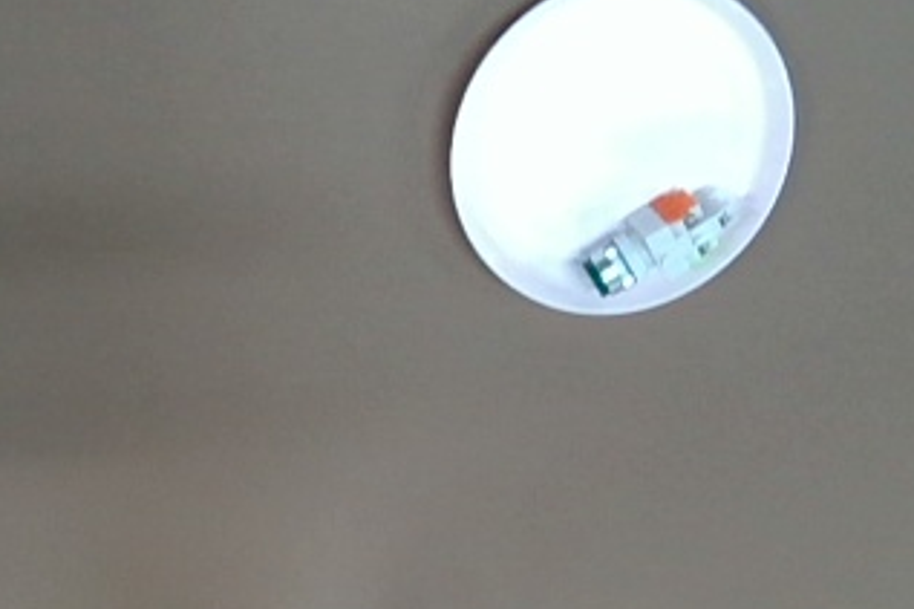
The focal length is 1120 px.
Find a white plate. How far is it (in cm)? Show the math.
Position in the image: (632, 88)
Endpoints: (454, 142), (791, 142)
Size in pixels = 791 - 454 = 337 px
True size ≈ 18.4 cm
Depth = focal length × true size / size in pixels = 1120 × 18.4 / 337 = 61.2 cm
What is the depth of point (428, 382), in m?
0.663
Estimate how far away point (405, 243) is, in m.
0.625
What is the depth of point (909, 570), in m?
0.745
